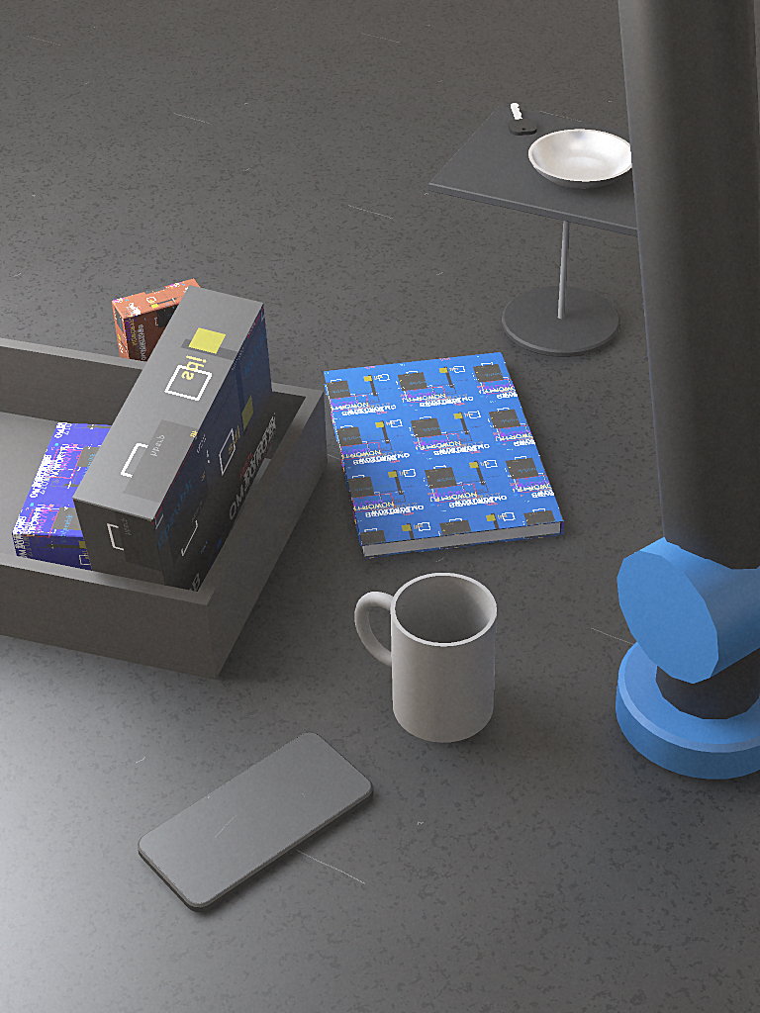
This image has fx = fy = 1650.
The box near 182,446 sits 1.14 m from the camera.
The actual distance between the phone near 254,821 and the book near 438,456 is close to 0.40 m.
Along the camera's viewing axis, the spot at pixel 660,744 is 1.11 m out.
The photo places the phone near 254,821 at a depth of 1.09 m.
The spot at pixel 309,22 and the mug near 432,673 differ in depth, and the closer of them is the mug near 432,673.
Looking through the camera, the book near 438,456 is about 1.37 m away.
